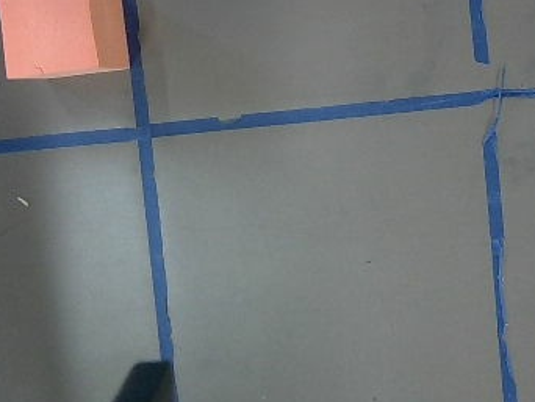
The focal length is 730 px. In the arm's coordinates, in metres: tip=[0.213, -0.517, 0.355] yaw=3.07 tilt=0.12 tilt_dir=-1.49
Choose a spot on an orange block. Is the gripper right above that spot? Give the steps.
Orange block: pixel (63, 21)
Spot straight below the gripper: (368, 202)
Gap right in the picture: about -0.188 m
Gap up in the picture: about 0.124 m
Picture right, in the arm's axes = (cos(yaw), sin(yaw)) = (cos(3.07), sin(3.07)) = (-0.997, 0.072)
Picture up, in the arm's axes = (-sin(yaw), cos(yaw)) = (-0.072, -0.997)
Move = gap right * picture right + gap up * picture up = -0.188 * (-0.997, 0.072) + 0.124 * (-0.072, -0.997) = (0.179, -0.137) m
Target = tip + move = (0.213, -0.517) + (0.179, -0.137) = (0.392, -0.654) m
Length of the move = sqrt(0.179^2 + (-0.137)^2) = 0.225 m
Lined up (within 0.02 m)? 0.225 >= 0.02, so no
